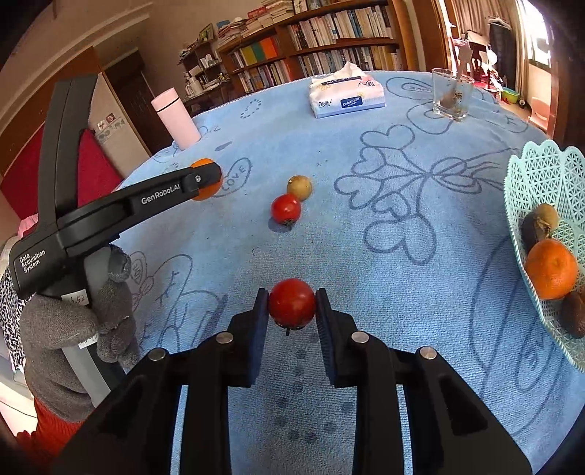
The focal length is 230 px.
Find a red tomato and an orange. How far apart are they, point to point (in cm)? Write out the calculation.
Red tomato: at (291, 300), depth ≈ 10.8 cm
Orange: at (208, 193), depth ≈ 19.4 cm
Gap across the image ≈ 10.4 cm
Depth gap = 19.4 - 10.8 = 8.6 cm
Distance = √(gap across the image² + depth gap²) = √(10.4² + 8.6²) = 13.5 cm
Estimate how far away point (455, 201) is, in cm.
16.3
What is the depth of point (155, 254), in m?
0.25
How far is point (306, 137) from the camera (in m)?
0.30
